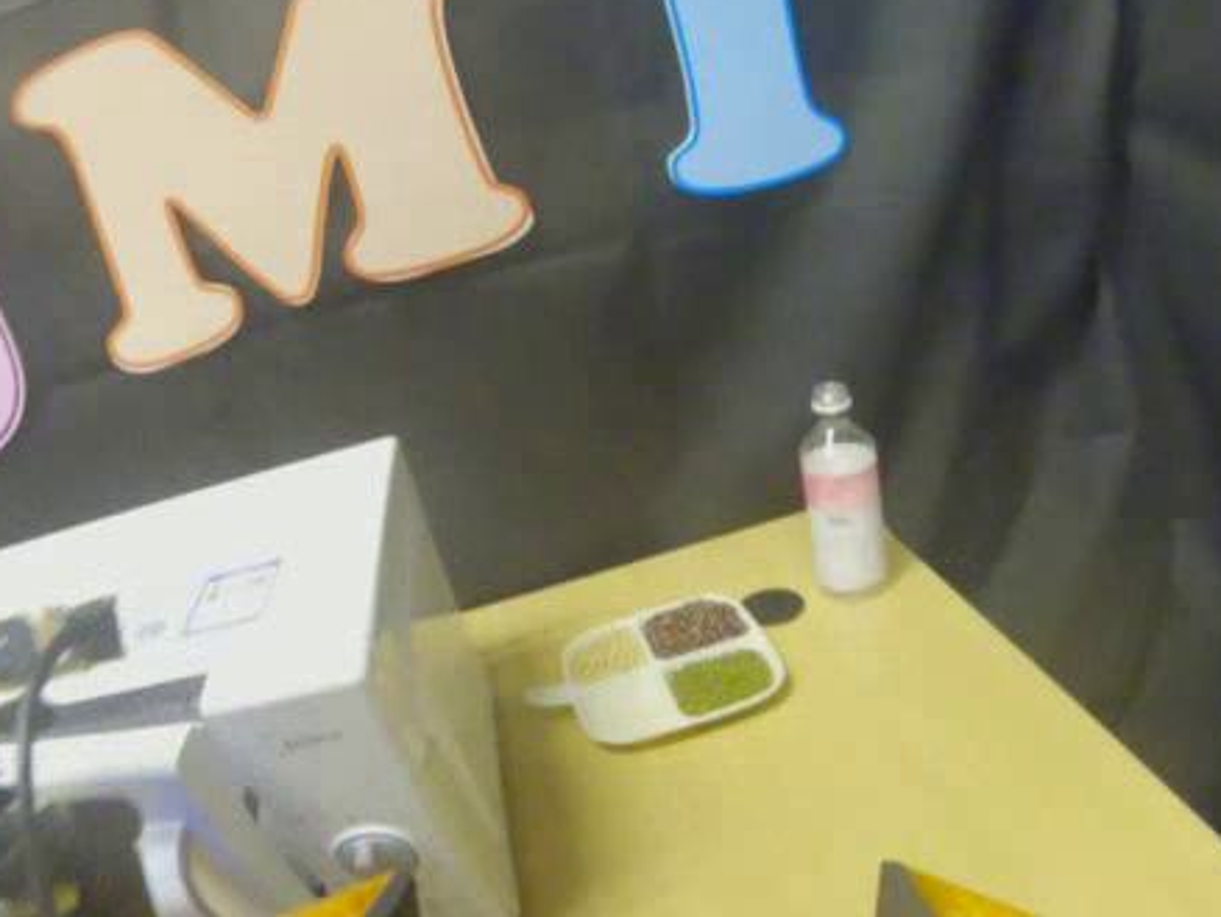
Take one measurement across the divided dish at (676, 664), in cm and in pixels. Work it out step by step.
Actual span ≈ 16.3 cm
Edge pixels: (559, 704), (769, 638)
Apparent span = √((769 - 559)² + (704 - 638)²) = 220 px
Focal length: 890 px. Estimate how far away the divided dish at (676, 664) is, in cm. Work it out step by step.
Distance = focal length · actual span / apparent span = 890 · 16.3 / 220 = 65.9 cm
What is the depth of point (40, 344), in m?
0.595
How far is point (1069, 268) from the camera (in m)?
0.738
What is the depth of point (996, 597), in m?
0.927
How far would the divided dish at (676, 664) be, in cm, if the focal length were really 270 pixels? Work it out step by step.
Distance = focal length · actual span / apparent span = 270 · 16.3 / 220 = 20.0 cm
